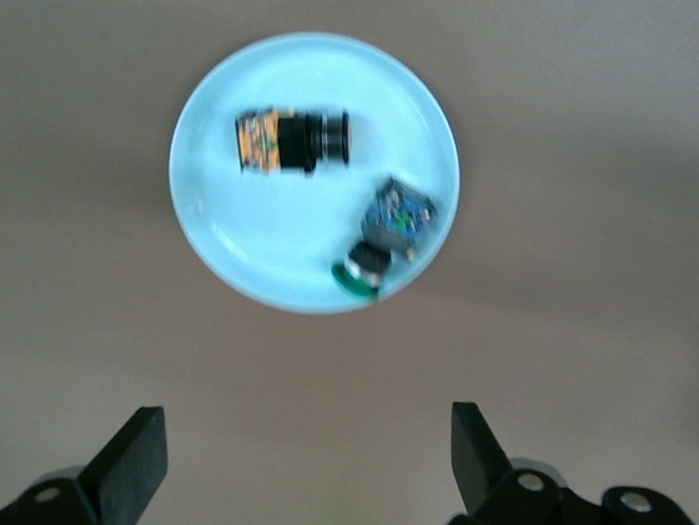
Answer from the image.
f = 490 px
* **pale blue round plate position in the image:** x=221, y=226
